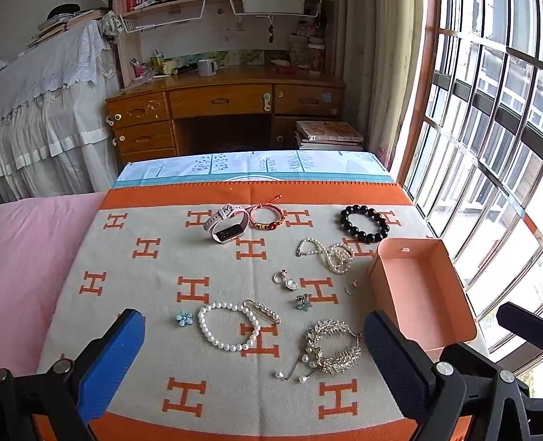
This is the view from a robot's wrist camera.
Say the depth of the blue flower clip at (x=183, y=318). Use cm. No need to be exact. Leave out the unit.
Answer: 29
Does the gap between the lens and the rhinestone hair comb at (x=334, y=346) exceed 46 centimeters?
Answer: no
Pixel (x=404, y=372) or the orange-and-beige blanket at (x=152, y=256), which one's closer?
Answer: pixel (x=404, y=372)
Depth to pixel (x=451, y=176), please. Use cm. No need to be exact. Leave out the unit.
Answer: 78
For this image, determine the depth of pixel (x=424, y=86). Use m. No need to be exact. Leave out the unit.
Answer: 0.79
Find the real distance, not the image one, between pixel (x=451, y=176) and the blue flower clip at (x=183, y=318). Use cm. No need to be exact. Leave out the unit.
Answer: 96
